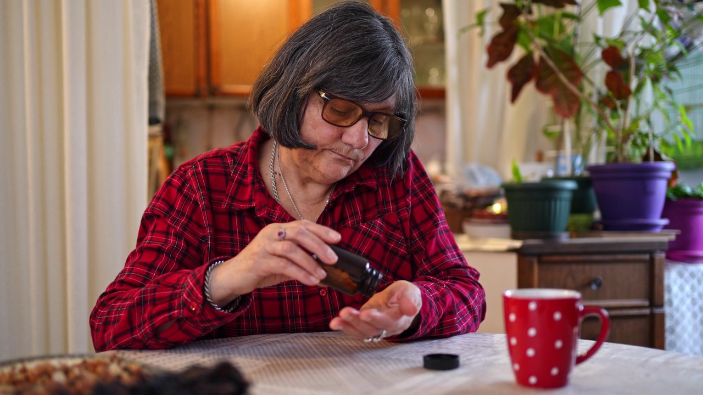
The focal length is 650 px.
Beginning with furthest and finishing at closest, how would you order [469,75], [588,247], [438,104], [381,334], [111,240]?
[438,104], [469,75], [588,247], [111,240], [381,334]

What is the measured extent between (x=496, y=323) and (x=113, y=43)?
1.36m

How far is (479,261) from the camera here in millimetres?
2068

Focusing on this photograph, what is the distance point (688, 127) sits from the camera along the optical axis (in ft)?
7.04

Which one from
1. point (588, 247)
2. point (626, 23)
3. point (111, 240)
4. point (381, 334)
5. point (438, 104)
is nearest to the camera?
point (381, 334)

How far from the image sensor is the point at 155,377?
1.76ft

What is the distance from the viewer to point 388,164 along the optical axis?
4.07ft

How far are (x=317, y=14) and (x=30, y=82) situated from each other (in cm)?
74

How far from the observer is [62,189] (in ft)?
4.99

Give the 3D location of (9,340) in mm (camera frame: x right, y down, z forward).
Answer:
(-763, 319, 1461)

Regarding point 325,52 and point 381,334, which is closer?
point 381,334

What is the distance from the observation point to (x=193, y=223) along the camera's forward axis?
3.60 ft

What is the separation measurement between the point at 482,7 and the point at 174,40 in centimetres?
155

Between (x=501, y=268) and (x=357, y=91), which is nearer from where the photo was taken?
(x=357, y=91)

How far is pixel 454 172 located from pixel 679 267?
1.16 metres

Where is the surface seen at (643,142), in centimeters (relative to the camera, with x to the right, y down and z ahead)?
(94, -18, 210)

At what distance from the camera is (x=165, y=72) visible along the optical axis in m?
3.33

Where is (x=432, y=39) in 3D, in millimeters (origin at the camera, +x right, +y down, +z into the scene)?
(430, -840, 3473)

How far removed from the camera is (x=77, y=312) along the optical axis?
1502mm

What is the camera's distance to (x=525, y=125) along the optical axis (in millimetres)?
2869

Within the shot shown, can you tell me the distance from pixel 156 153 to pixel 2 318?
1360 mm

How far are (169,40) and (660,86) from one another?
7.55ft
